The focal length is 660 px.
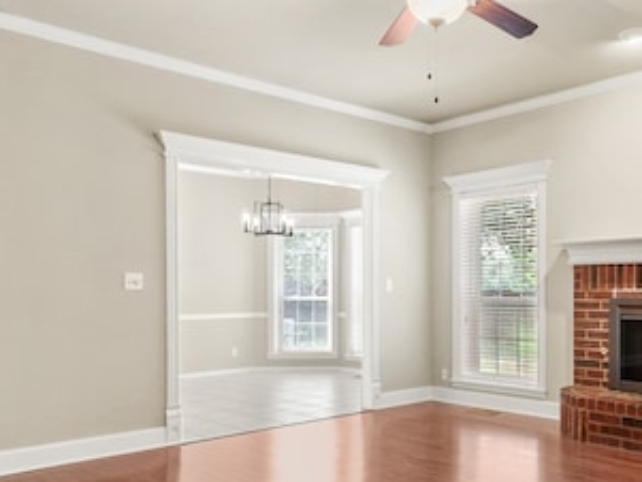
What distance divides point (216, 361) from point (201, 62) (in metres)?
5.62

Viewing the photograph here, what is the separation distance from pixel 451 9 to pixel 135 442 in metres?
3.79

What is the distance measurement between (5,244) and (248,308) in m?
5.87

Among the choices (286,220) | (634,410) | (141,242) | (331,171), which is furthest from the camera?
(286,220)

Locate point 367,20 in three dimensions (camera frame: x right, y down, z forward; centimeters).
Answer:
(33, -142, 440)

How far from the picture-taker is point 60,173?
16.2 ft

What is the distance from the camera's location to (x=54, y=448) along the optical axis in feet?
15.5

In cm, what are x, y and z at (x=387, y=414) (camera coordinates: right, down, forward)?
(63, 165, 609)

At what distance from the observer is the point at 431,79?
5.58 meters

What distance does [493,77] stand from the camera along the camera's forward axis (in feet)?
17.8

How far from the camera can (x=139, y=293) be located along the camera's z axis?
519 centimetres

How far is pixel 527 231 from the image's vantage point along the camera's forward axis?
6.01m

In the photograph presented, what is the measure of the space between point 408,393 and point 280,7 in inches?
158

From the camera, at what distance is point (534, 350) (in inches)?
229

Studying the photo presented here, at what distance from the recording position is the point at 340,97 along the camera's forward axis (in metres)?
6.21

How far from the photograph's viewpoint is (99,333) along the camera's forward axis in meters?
4.98

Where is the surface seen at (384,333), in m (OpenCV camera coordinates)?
(0.66, 0.94, 6.58)

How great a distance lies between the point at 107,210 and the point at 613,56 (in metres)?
3.90

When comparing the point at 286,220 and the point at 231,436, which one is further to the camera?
the point at 286,220

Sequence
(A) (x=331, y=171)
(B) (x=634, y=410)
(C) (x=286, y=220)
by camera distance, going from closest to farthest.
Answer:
1. (B) (x=634, y=410)
2. (A) (x=331, y=171)
3. (C) (x=286, y=220)

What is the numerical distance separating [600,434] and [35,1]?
15.8 feet

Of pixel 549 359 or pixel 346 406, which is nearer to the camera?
pixel 549 359

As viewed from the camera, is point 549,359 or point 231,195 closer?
point 549,359
